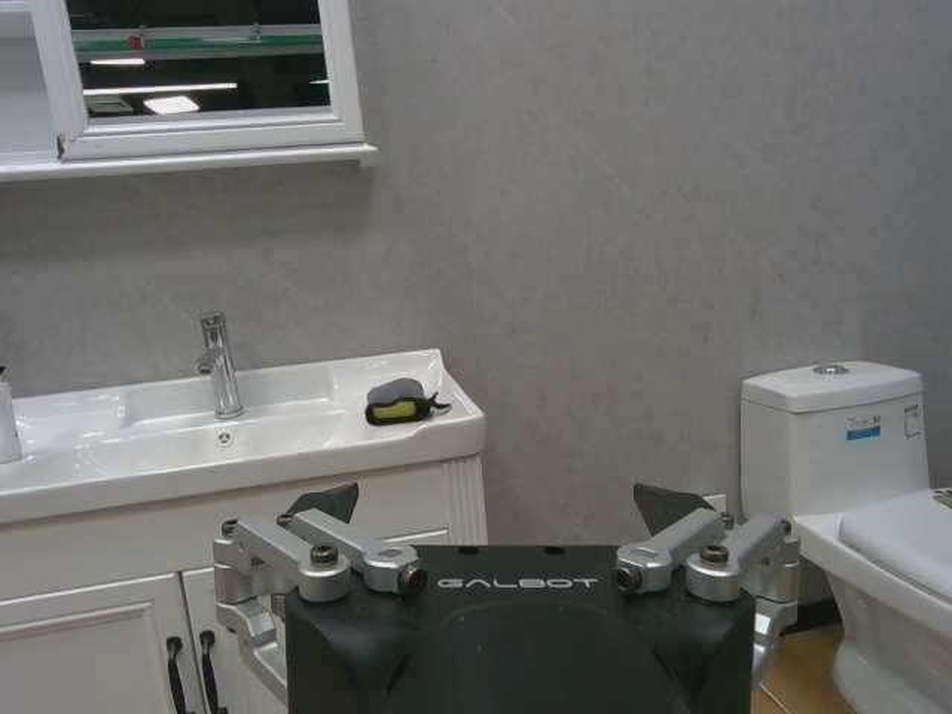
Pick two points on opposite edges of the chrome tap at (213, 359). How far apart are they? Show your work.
Actual span ≈ 18.9 cm
Edges: (205, 316), (225, 418)
Span in the image = √((225 − 205)² + (418 − 316)²) = 104 px
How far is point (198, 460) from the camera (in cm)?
98.0
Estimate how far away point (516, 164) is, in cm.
116.6
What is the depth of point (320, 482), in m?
0.71
